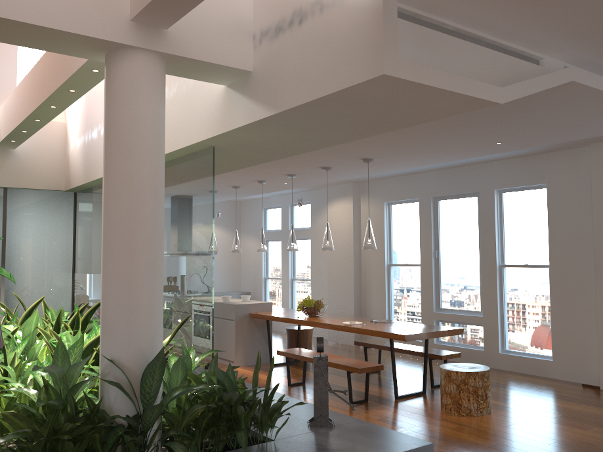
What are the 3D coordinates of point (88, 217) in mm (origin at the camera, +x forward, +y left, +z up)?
(6642, 2431, 98)

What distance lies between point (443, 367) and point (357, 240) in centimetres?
435

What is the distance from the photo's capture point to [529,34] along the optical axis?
3282 mm

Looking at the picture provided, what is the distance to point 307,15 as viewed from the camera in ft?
10.1

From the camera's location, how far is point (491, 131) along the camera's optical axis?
5.00 meters

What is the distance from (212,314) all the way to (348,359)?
237cm

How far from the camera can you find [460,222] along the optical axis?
8175 millimetres

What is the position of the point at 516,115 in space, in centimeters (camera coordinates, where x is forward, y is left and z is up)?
(442, -164, 85)

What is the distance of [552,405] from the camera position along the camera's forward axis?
18.6ft

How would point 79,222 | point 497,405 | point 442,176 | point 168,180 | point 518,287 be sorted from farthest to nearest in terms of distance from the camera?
1. point 442,176
2. point 518,287
3. point 79,222
4. point 497,405
5. point 168,180

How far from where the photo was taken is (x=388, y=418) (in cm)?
528

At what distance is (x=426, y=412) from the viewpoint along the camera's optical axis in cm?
547

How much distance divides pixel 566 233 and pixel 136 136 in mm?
5511

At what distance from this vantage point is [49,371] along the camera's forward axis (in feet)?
9.67

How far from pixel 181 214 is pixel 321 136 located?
1402 millimetres

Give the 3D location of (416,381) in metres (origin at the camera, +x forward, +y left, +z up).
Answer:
(6.83, -1.35, -1.82)

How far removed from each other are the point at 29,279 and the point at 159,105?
4.47m

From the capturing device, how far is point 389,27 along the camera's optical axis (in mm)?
2627

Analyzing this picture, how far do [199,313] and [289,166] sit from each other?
2.95 m

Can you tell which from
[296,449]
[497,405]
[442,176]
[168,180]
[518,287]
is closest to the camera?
[296,449]

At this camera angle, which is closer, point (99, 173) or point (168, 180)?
point (168, 180)

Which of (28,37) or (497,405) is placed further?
(497,405)

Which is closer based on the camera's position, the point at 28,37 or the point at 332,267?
the point at 28,37
